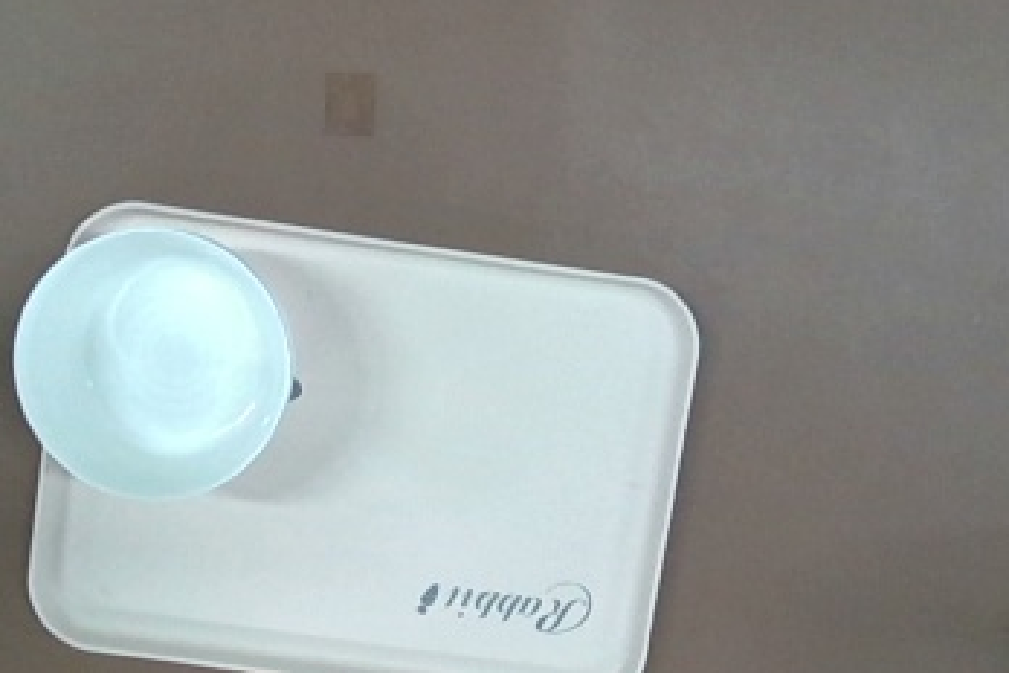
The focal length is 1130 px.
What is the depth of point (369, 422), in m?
0.554
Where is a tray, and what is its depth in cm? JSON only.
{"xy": [465, 512], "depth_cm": 56.1}
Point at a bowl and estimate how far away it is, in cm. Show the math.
Pixel: (152, 361)
Opposite edges: (15, 364), (291, 364)
Apparent span = 291 - 15 = 276 px
Physical span ≈ 11.8 cm
Depth = focal length * physical span / apparent span = 1130 * 11.8 / 276 = 48.3 cm
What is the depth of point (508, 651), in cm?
57.0
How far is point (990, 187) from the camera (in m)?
0.558
